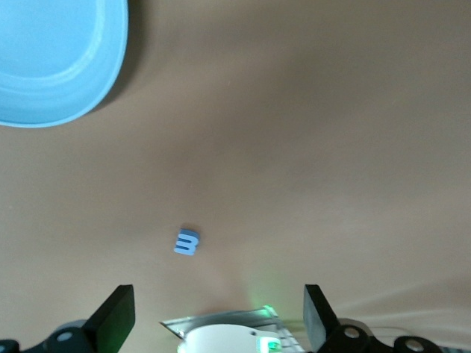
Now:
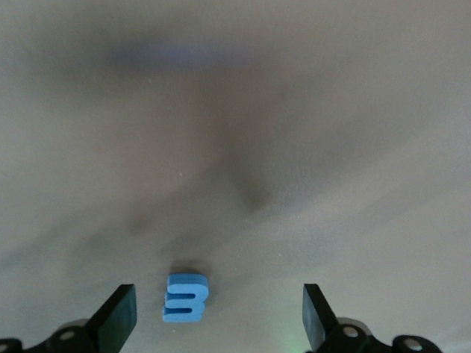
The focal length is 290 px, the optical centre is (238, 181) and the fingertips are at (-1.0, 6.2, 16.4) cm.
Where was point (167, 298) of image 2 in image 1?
[177, 239]
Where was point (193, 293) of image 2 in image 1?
[191, 240]
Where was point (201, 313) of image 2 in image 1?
[193, 252]
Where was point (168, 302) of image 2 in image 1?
[177, 242]
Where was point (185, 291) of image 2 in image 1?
[187, 238]
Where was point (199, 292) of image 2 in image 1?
[193, 241]
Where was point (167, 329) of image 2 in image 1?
[175, 255]
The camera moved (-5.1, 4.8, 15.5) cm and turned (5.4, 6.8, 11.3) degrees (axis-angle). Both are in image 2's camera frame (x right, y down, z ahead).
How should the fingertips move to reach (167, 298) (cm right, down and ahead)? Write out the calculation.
Same point in image 1: (177, 239)
Lens distortion: small, but the parallax is too slight for a reliable depth
Depth ≈ 16.5 cm
Right of the camera = (x − centre x) × depth / focal length = (167 − 238) × 16.5 / 290 = -4.0 cm
Down from the camera = (y − centre y) × depth / focal length = (298 − 181) × 16.5 / 290 = 6.7 cm
From the fingertips = (right, down, depth) − fingertips = (-4.0, 6.7, 16.5) − (-1.0, 6.2, 16.4) = (-3.0, 0.5, 0.1) cm
Between the fingers? maybe
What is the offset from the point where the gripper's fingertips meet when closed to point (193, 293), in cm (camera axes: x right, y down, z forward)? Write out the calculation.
Same point in image 1: (191, 240)
Lens distortion: small
With the camera's turn undone = (191, 240) rotated by (-5.4, -6.8, -11.3) degrees = (169, 283)
Disparity in x = 169 − 193 = -24 px
Pixels from centre = 169 − 238 = -69 px
Depth = (focal length × move right − pixels from centre × move ahead) / disparity = (290 × (-5.1) − (-69) × 15.5) / (-24) = (-1479 − (-1069.5)) / (-24) = -409.5 / (-24) = 17.1 cm
Right of the camera = (x − centre x) × depth / focal length = (193 − 238) × 17.1 / 290 = -2.7 cm
Down from the camera = (y − centre y) × depth / focal length = (293 − 181) × 17.1 / 290 = 6.6 cm
From the fingertips = (right, down, depth) − fingertips = (-2.7, 6.6, 17.1) − (-1.0, 6.2, 16.4) = (-1.7, 0.4, 0.7) cm
Between the fingers? maybe
